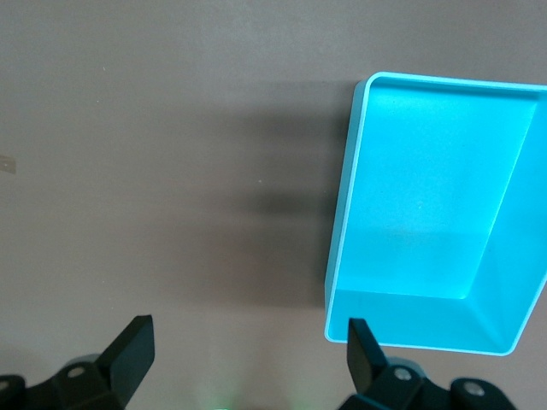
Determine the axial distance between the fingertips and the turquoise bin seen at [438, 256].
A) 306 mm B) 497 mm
A) 306 mm
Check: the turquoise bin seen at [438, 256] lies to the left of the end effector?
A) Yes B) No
B) No
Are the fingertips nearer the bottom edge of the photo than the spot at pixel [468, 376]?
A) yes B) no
B) no
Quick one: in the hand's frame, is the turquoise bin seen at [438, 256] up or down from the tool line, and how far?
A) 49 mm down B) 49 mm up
A) 49 mm down
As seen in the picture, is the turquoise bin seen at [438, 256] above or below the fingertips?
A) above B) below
A) above
